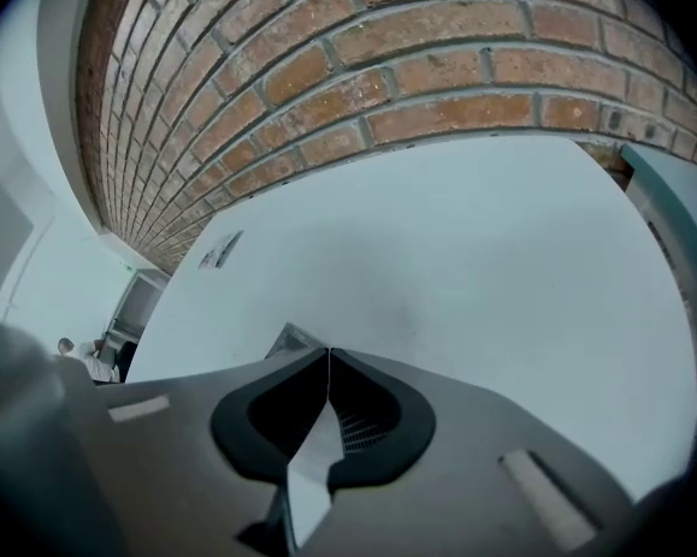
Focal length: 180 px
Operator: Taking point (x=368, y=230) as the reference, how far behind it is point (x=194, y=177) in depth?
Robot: 165 mm
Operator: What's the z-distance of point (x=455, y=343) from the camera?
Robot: 97 mm
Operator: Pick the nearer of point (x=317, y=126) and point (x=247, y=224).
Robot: point (x=317, y=126)
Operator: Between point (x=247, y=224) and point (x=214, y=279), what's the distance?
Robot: 119 mm
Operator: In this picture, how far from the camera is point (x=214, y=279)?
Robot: 237 mm
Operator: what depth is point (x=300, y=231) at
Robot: 212 mm
